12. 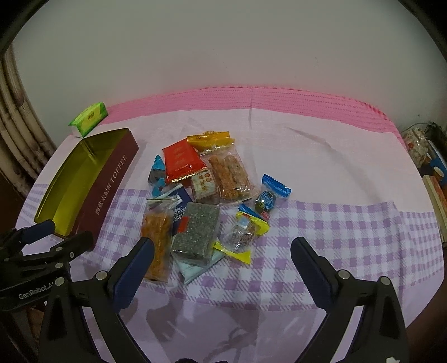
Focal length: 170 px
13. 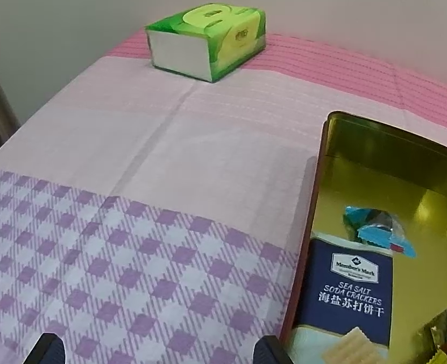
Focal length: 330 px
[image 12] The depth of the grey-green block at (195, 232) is 170 millimetres.
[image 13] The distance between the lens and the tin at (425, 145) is 239 millimetres.
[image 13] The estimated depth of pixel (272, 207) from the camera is 242 millimetres.
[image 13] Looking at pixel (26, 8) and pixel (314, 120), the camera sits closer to pixel (314, 120).
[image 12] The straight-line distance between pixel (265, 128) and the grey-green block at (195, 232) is 252 millimetres.
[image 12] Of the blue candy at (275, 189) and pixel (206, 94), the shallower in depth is the blue candy at (275, 189).
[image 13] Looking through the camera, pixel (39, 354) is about 77 millimetres away.
